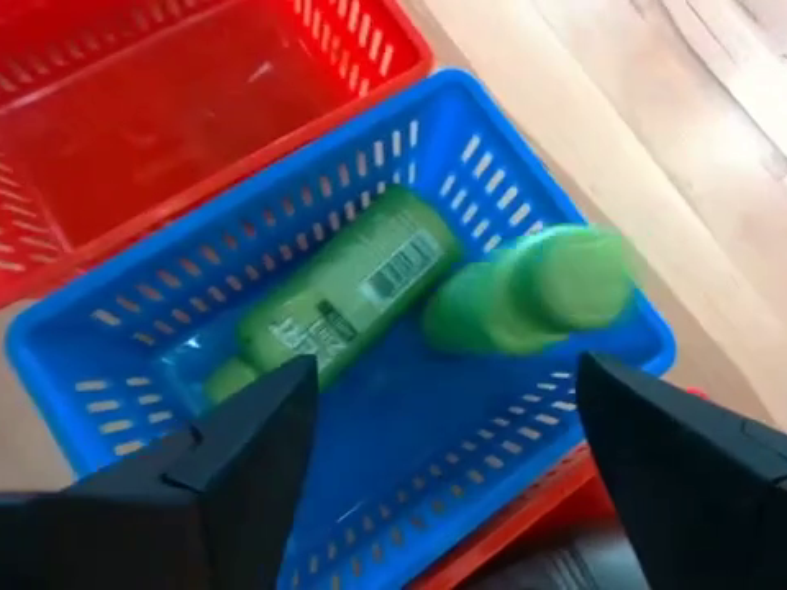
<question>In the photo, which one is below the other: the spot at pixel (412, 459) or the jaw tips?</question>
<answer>the spot at pixel (412, 459)</answer>
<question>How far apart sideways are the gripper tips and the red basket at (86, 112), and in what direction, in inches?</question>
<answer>left 5.5</answer>
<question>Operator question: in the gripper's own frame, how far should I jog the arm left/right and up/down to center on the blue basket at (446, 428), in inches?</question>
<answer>right 0.1 / down 2.4</answer>
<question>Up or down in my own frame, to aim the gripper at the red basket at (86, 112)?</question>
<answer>up</answer>
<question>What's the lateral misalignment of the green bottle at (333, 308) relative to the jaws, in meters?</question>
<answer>left 0.036</answer>
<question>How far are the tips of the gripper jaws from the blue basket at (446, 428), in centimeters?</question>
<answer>9.3</answer>
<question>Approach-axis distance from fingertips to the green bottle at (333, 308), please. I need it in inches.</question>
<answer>2.6</answer>
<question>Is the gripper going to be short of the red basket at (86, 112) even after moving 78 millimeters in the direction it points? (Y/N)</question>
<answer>Y</answer>
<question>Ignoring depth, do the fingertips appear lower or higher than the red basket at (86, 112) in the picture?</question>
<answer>lower</answer>
